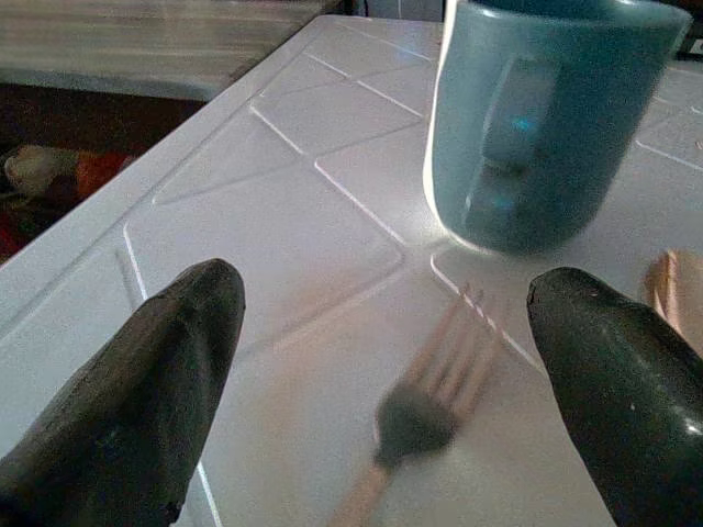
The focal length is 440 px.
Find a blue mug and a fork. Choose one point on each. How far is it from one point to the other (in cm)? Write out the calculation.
Blue mug: at (538, 121), depth ≈ 13.7 cm
Fork: at (424, 401), depth ≈ 12.8 cm
Gap across the image ≈ 9.3 cm
Depth gap = 13.7 - 12.8 = 0.9 cm
Total distance = √(gap across the image² + depth gap²) = √(9.3² + 0.9²) = 9.3 cm
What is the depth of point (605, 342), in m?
0.072
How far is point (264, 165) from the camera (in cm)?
25.0
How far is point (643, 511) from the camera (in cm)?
6.5
